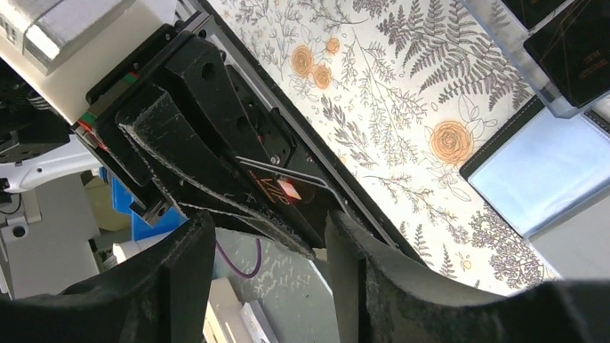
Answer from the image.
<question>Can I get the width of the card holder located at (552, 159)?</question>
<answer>100 millimetres</answer>
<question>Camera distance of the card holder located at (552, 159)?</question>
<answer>281 millimetres</answer>
